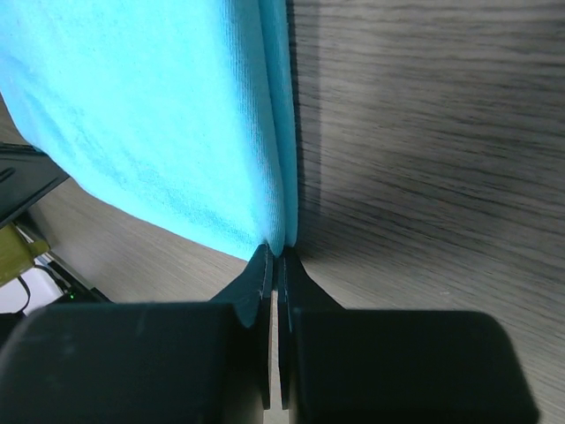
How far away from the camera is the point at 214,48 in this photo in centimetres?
10.1

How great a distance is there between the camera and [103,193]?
0.673 ft

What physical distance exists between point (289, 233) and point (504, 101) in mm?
83

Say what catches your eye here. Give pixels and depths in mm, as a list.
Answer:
- shirt [150,115]: 142 mm

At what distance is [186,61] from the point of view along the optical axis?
4.45 inches

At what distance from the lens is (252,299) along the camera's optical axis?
0.09 metres

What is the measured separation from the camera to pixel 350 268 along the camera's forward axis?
0.13 metres

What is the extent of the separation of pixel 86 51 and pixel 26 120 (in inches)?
4.25

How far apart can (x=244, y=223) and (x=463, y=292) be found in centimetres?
8.3

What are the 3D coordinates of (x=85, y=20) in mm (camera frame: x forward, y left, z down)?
(136, 79, -76)

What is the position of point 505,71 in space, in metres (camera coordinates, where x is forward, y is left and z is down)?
(0.071, -0.046, -0.029)

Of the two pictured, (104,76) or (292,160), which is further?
(104,76)

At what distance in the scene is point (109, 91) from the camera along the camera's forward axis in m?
0.15

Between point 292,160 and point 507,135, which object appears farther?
point 292,160

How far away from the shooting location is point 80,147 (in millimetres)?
196

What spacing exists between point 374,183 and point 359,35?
41 mm

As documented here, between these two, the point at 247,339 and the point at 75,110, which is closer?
the point at 247,339

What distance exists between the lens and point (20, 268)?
482 mm
